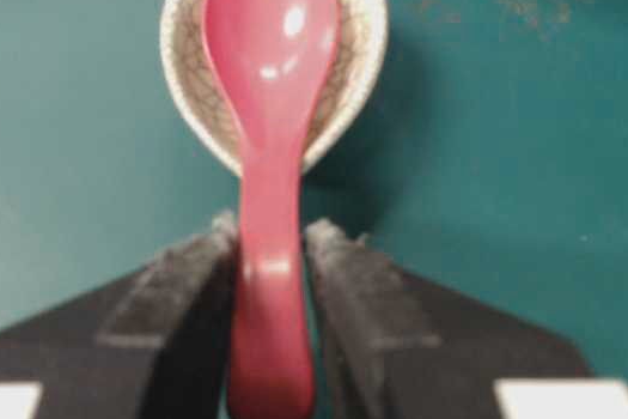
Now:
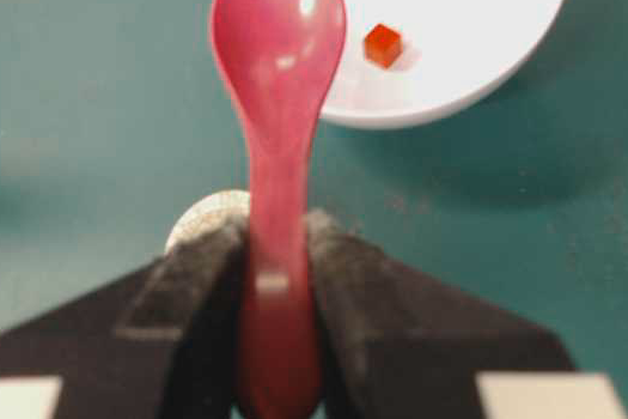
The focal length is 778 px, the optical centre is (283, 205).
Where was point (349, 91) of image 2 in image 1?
out of view
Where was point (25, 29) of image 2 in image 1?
out of view
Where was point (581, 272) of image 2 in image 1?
out of view
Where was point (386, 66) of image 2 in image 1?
out of view
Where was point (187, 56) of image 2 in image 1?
out of view
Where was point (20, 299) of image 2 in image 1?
out of view
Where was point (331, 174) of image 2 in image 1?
out of view
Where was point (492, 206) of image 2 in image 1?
out of view
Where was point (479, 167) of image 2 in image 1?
out of view
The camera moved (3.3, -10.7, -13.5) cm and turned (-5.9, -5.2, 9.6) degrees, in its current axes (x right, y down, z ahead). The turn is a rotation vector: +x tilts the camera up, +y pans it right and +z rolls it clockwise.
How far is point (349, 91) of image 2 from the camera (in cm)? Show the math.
In image 1: out of view, so can't triangulate
Depth by eye ≈ 38.6 cm
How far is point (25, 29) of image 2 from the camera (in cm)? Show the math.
In image 1: out of view, so can't triangulate
Depth by eye ≈ 47.2 cm
